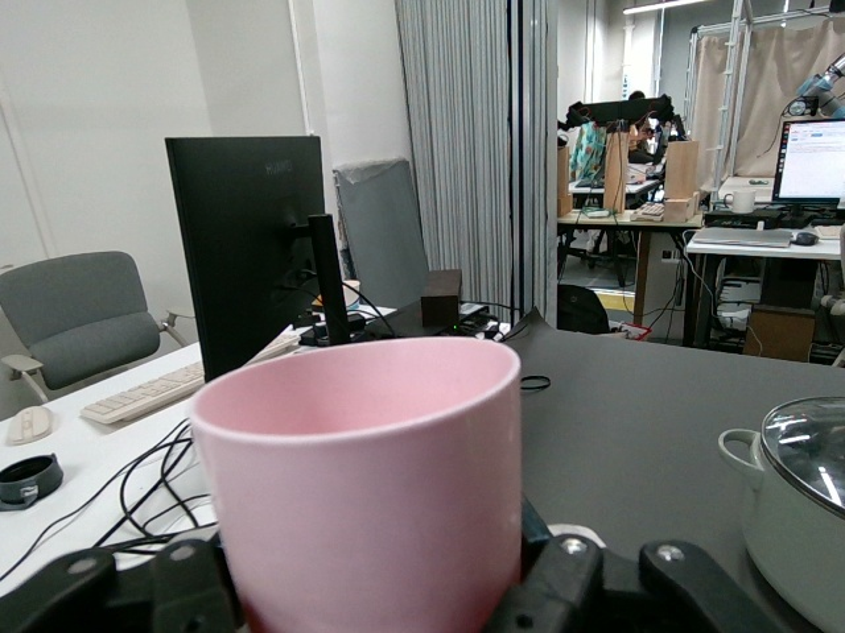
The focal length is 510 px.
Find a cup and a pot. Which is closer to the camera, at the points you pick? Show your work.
Cup: at (362, 462), depth ≈ 8.4 cm
Pot: at (794, 468), depth ≈ 44.6 cm
Comparison: 8.4 < 44.6
Closer to the camera: cup
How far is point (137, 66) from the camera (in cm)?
209.8
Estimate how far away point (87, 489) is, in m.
0.734
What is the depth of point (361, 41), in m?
2.184
